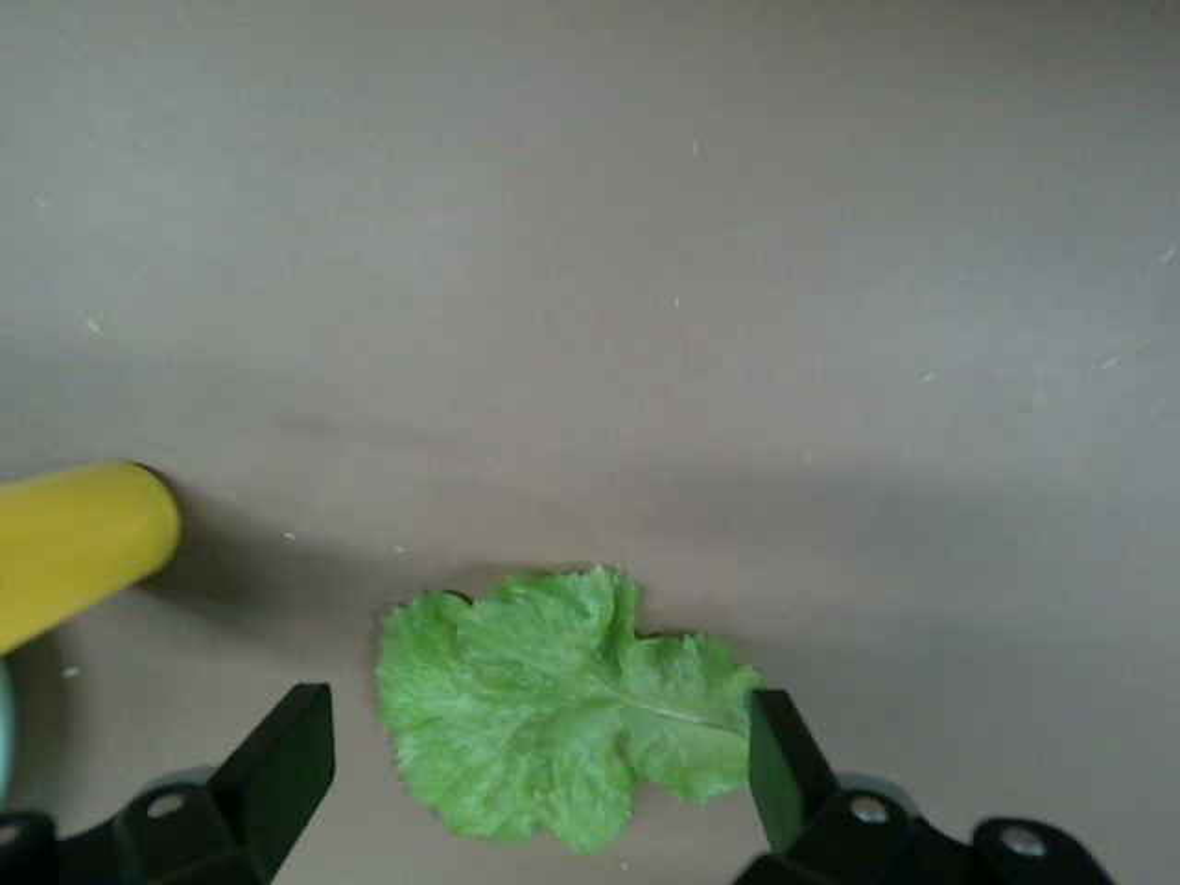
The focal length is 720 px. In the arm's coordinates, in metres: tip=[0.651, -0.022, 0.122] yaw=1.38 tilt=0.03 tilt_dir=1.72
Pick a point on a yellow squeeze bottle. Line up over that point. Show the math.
Yellow squeeze bottle: at (93, 530)
Going straight down, the gripper lands at: (556, 575)
Gap right in the image ≈ -0.149 m
Gap up in the image ≈ 0.026 m
Image right, in the arm's axes = (cos(yaw), sin(yaw)) = (cos(1.38), sin(1.38)) = (0.190, 0.982)
Image up, in the arm's axes = (-sin(yaw), cos(yaw)) = (-0.982, 0.190)
Move = gap right * image right + gap up * image up = -0.149 * (0.190, 0.982) + 0.026 * (-0.982, 0.190) = (-0.054, -0.141) m
New position = tip + move = (0.651, -0.022) + (-0.054, -0.141) = (0.597, -0.163) m
Length of the move = sqrt((-0.054)^2 + (-0.141)^2) = 0.151 m
Already lined up (within 0.02 m)? 0.151 >= 0.02, so no
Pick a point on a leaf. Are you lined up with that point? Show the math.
Leaf: at (530, 710)
Going straight down, the gripper lands at: (556, 575)
Gap right in the image ≈ -0.012 m
Gap up in the image ≈ -0.058 m
Image right, in the arm's axes = (cos(yaw), sin(yaw)) = (cos(1.38), sin(1.38)) = (0.190, 0.982)
Image up, in the arm's axes = (-sin(yaw), cos(yaw)) = (-0.982, 0.190)
Move = gap right * image right + gap up * image up = -0.012 * (0.190, 0.982) + (-0.058) * (-0.982, 0.190) = (0.055, -0.023) m
New position = tip + move = (0.651, -0.022) + (0.055, -0.023) = (0.706, -0.045) m
Length of the move = sqrt(0.055^2 + (-0.023)^2) = 0.060 m
Lined up (within 0.02 m)? 0.060 >= 0.02, so no
